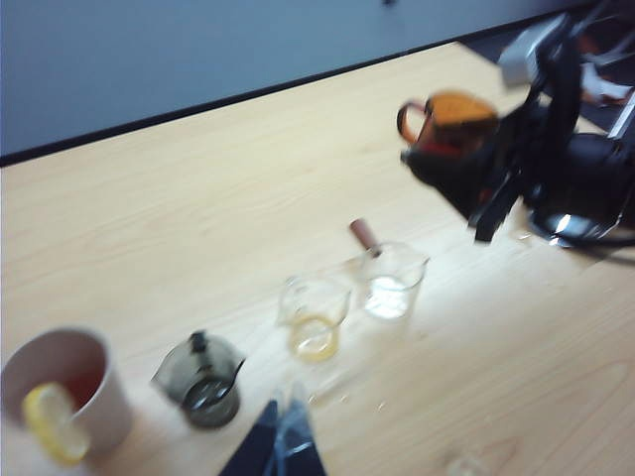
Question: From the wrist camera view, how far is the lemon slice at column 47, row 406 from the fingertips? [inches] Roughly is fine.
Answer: 9 inches

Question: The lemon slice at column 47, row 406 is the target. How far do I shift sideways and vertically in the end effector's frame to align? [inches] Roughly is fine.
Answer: 6 inches to the left / 5 inches down

